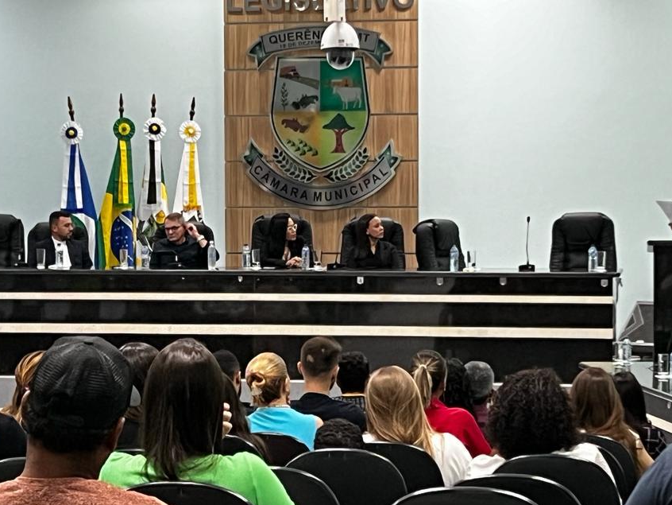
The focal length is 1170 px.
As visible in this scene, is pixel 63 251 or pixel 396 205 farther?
pixel 396 205

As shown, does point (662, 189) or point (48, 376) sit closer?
point (48, 376)

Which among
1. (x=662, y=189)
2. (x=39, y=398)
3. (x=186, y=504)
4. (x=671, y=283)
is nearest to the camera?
(x=39, y=398)

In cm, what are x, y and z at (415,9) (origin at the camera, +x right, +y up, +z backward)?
(75, 231, -1120)

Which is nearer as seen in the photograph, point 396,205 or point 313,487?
point 313,487

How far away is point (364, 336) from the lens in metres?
8.41

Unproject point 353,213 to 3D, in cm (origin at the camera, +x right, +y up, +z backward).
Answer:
(17, 37, -1130)

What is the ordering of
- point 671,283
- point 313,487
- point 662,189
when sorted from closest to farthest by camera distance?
point 313,487
point 671,283
point 662,189

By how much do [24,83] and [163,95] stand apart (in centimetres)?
141

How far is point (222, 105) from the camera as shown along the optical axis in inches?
452

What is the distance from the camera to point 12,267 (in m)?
9.26

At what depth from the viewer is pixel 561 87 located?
11070 millimetres

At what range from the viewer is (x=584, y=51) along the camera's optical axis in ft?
36.2

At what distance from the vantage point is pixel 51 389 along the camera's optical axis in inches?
75.1

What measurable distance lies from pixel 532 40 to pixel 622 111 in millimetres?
1072

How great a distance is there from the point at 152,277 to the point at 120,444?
15.2ft

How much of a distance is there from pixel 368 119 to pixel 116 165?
245 centimetres

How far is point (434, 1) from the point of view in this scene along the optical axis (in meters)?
11.2

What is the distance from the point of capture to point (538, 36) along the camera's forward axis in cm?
1109

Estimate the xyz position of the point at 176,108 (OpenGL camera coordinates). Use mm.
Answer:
(-1562, 1409, -11508)

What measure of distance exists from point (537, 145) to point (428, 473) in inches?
318

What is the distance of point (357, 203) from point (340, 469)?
8.25 metres

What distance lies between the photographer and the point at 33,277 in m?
8.67
